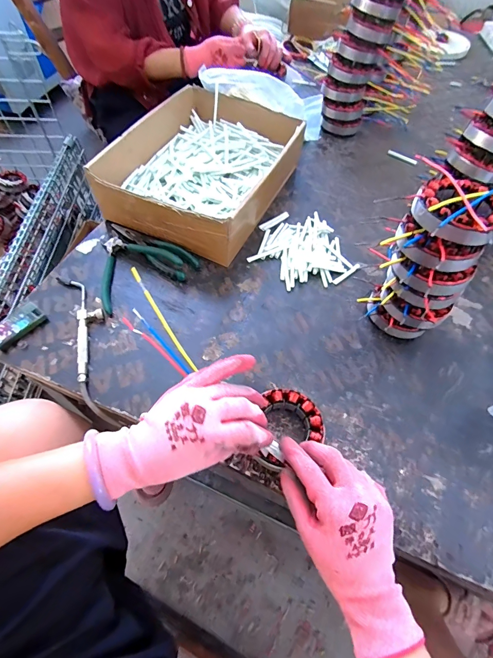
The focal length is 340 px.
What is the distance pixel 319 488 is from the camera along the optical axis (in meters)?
0.299

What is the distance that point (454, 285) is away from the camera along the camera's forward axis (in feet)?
1.271

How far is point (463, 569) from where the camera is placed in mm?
336

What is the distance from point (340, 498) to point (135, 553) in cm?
71.9

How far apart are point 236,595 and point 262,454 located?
0.615m

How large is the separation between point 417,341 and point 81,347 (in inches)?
17.80

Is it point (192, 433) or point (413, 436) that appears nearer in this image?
point (192, 433)

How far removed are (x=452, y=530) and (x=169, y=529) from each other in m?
0.678

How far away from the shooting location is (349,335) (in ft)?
1.576

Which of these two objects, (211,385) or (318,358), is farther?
(318,358)

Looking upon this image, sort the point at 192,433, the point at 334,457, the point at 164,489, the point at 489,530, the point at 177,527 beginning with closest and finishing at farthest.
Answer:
the point at 192,433, the point at 334,457, the point at 489,530, the point at 164,489, the point at 177,527

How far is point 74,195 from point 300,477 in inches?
42.87

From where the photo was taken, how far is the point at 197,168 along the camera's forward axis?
0.618m

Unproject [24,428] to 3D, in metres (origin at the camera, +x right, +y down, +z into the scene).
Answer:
(-0.242, 0.108, 0.376)

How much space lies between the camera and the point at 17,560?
324mm

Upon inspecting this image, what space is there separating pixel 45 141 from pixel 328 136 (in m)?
0.903

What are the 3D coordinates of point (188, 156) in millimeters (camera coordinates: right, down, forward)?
(-106, -314, 630)

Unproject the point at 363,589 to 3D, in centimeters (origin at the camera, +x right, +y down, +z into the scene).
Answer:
(9.3, 20.6, 27.3)

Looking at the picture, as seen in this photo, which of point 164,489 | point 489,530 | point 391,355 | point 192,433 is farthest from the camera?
point 164,489

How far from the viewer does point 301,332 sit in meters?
0.484

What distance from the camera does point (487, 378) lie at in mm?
452

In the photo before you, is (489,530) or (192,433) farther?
(489,530)

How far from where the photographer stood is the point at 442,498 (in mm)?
371
